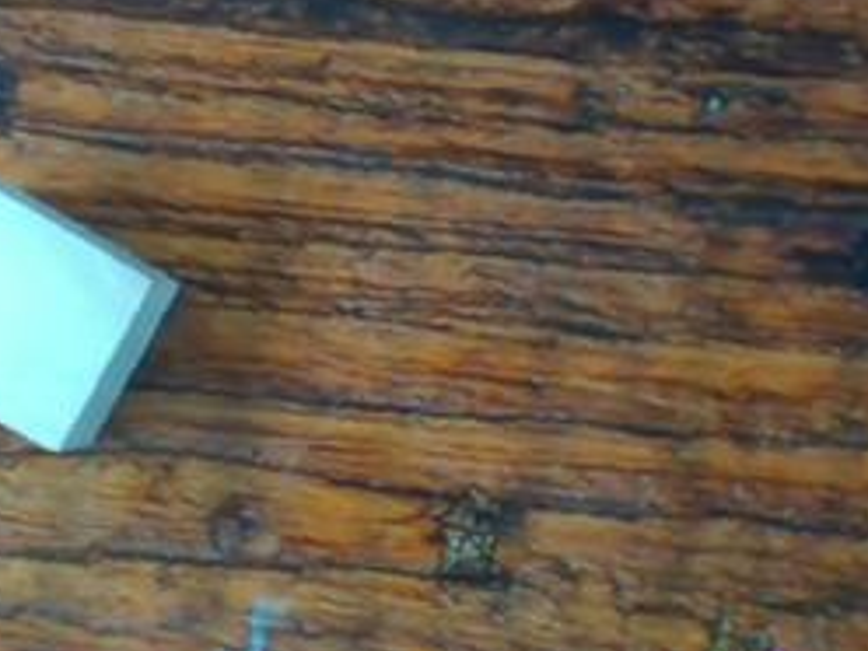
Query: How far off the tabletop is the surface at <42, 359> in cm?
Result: Its height is 4.6 centimeters.
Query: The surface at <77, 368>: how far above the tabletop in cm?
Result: It's 4.6 centimeters up.
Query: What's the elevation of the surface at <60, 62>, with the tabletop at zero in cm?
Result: It's 0.0 centimeters up.
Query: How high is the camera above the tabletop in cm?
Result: The camera is at 41.4 centimeters.
